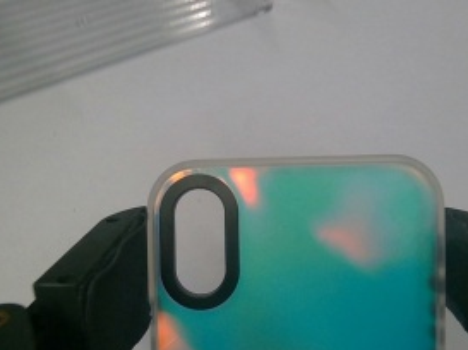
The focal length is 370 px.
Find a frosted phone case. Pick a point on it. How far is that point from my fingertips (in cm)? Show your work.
Where the fingertips would meet: pixel (287, 227), depth ~ 11.2 cm
Frosted phone case: pixel (311, 335), depth ~ 8.1 cm
Forward = object depth - fingertip depth = 8.1 - 11.2 = -3.1 cm
Right of the fingertips ~ 0.3 cm
Down from the fingertips ~ 2.2 cm
Total distance = sqrt(forward**2 + right**2 + down**2) = sqrt((-3.1)**2 + 0.3**2 + 2.2**2) = 3.8 cm
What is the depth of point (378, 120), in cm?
21.9
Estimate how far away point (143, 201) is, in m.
0.18
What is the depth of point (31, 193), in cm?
18.4
